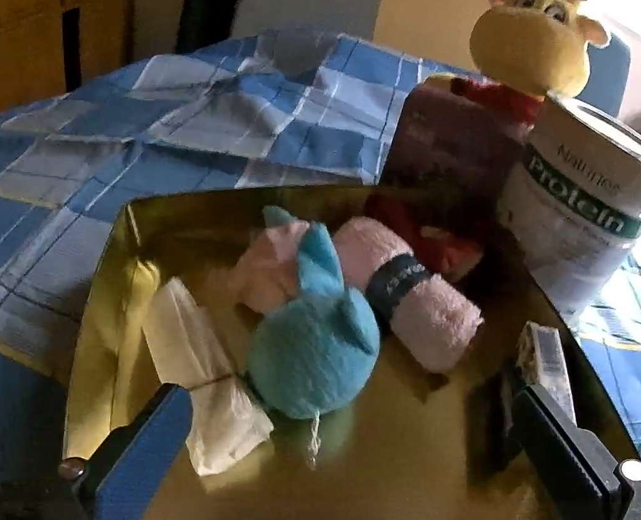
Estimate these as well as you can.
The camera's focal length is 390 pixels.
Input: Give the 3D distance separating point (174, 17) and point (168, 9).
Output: ~40 mm
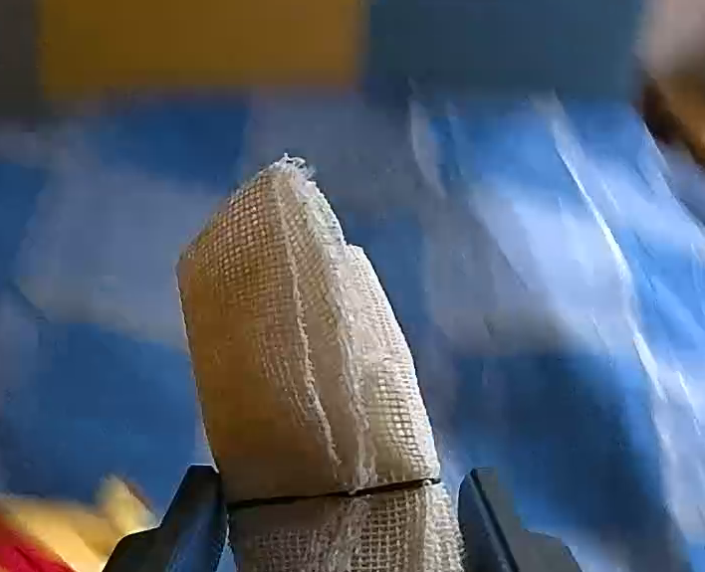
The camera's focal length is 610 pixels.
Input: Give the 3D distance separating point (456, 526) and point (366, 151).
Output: ~549 mm
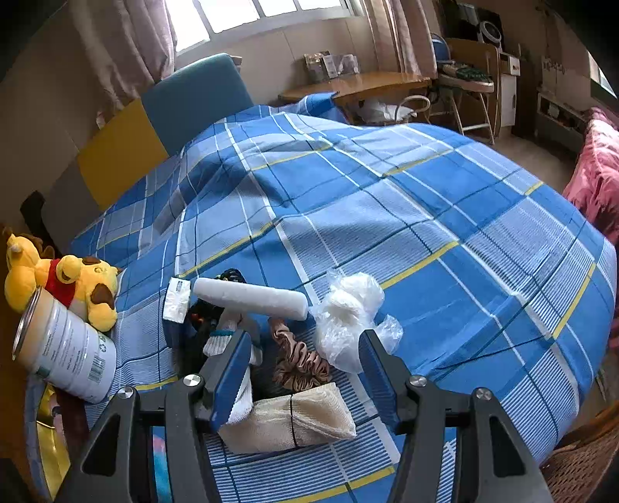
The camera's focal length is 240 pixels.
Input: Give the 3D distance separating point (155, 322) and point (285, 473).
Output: ~257 mm
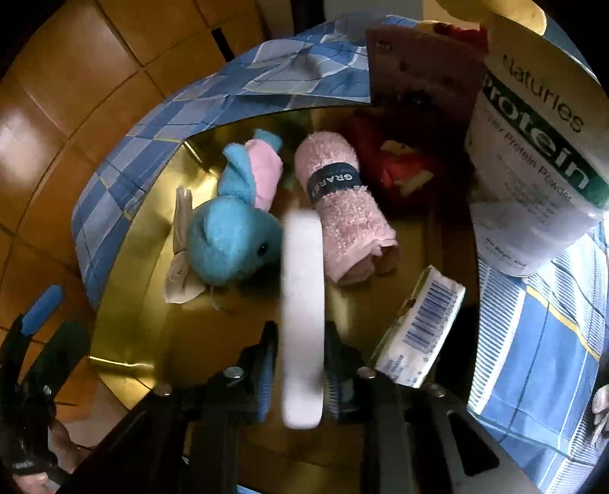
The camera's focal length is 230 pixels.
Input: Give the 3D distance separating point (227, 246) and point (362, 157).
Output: ~115 mm
